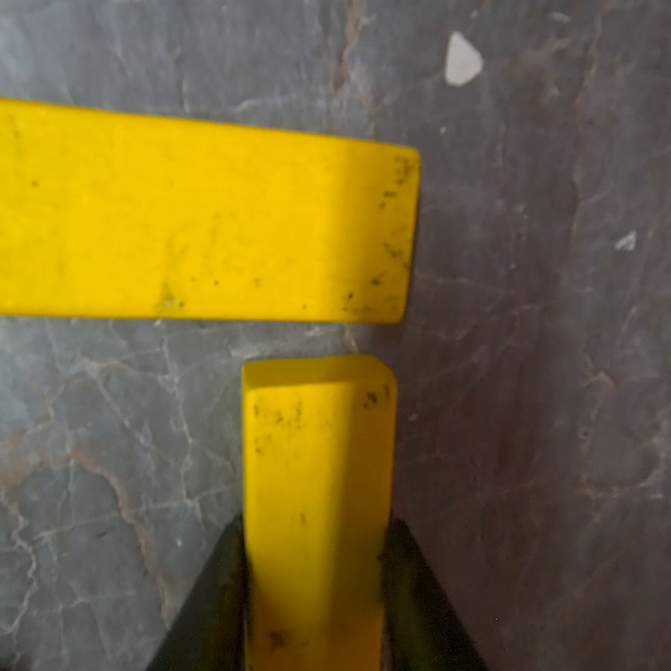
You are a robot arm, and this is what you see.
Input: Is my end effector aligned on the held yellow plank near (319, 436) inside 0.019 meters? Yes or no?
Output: no
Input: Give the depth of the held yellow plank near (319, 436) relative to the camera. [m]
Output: Approximately 0.083 meters.
